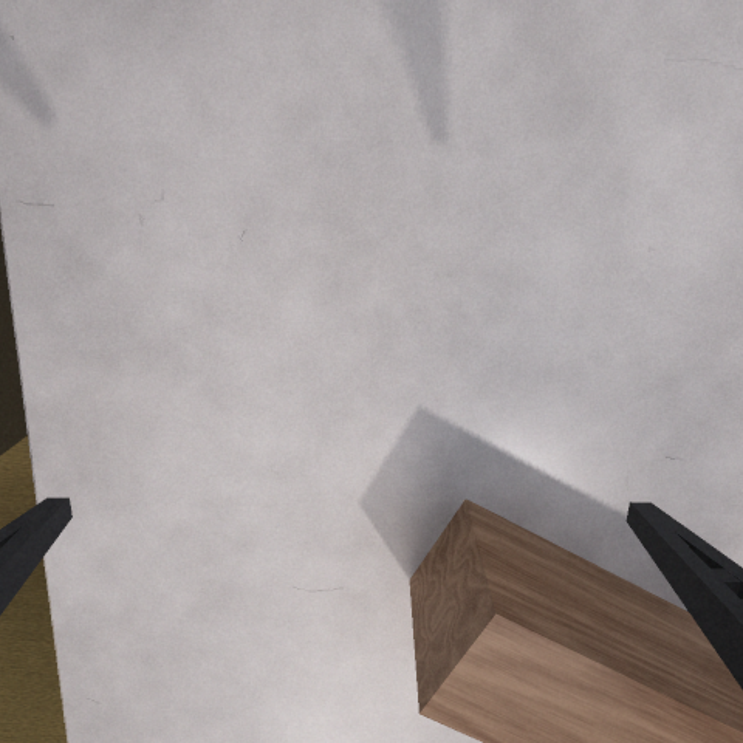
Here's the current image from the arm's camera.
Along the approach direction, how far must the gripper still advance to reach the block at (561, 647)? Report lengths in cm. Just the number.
4
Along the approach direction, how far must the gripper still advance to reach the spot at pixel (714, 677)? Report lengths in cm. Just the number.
6
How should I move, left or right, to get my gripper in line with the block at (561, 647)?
right
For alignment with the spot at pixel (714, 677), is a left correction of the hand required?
no
